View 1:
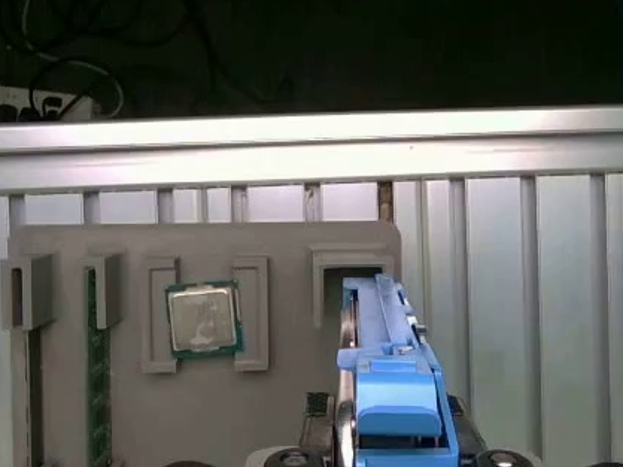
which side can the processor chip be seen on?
left
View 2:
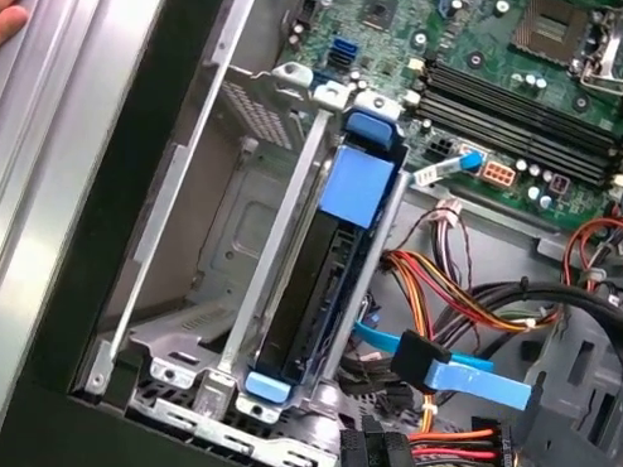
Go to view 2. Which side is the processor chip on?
right
